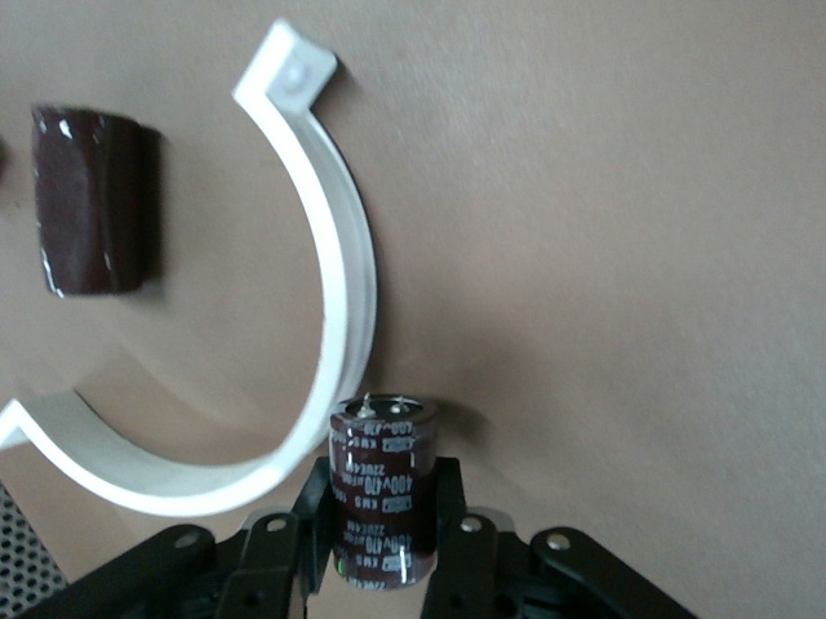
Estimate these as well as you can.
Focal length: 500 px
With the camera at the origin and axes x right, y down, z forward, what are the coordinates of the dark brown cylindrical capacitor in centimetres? (-0.9, 4.4, 12.5)
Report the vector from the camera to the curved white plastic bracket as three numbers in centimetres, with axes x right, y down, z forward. (-2.3, -0.1, 14.8)
